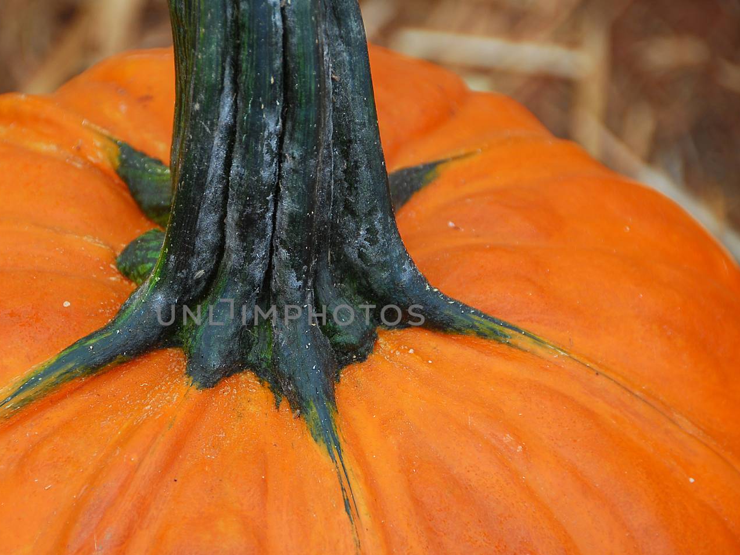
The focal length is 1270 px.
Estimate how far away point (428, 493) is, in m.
0.225
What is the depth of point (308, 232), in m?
0.227
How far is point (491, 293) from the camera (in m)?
0.248
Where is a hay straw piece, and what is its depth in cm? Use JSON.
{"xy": [491, 52], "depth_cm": 48.4}
